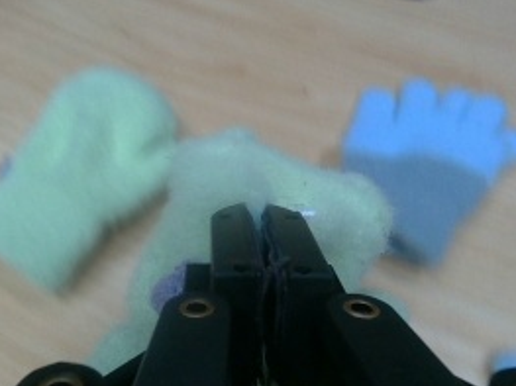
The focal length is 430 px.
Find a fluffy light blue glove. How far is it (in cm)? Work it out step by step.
Position in the image: (432, 144)
Edge pixels: (359, 104), (479, 202)
Size in the image = √((479 - 359)² + (202 - 104)²) = 155 px
Real size ≈ 8.3 cm
Distance from the camera = focal length × real size / size in the image = 430 × 8.3 / 155 = 23.0 cm
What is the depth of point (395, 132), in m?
0.224
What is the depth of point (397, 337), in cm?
6.3
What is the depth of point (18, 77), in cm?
25.2
